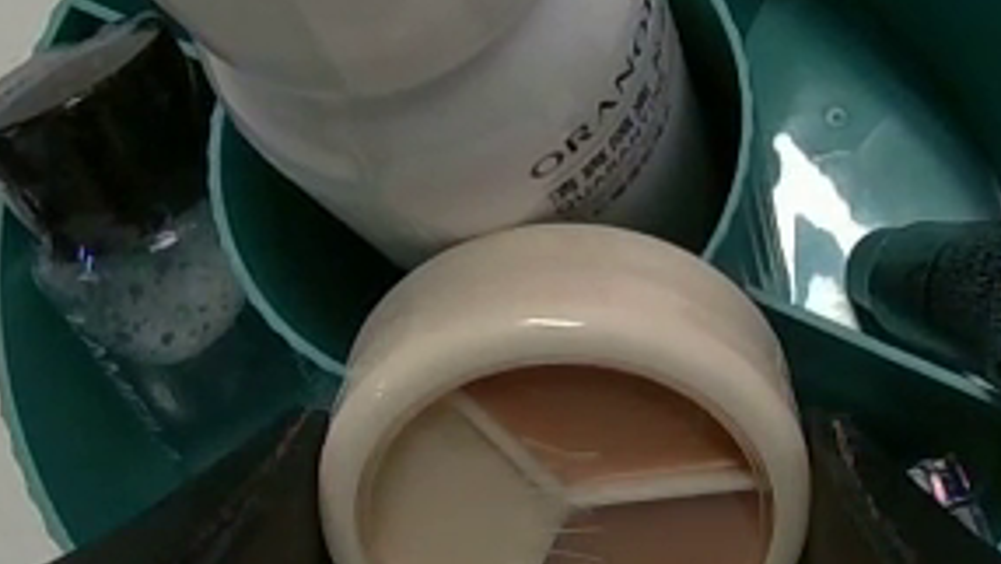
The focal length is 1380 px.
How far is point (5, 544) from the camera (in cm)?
27.5
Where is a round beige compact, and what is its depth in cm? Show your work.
Pixel: (568, 443)
Endpoints: (323, 457), (803, 457)
Size in the image = 803 - 323 = 480 px
Real size ≈ 4.6 cm
Depth = focal length × real size / size in the image = 1380 × 4.6 / 480 = 13.2 cm
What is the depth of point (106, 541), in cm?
10.6
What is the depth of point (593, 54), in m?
0.119
